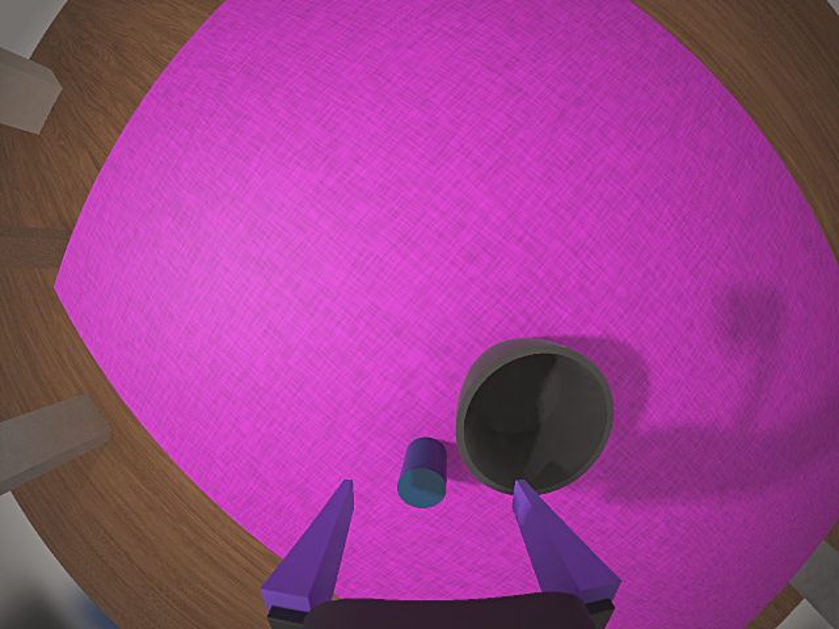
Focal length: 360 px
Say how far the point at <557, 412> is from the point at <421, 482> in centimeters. ~10 cm
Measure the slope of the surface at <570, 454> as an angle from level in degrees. ~86°
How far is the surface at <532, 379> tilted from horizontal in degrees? ~0°
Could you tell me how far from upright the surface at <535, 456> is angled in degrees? ~7°
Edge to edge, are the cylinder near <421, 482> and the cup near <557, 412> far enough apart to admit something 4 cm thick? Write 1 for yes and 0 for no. 0
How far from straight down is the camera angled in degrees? ~7°
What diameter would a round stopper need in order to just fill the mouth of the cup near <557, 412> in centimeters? ~7 cm
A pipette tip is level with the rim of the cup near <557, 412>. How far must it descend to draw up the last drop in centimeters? ~6 cm
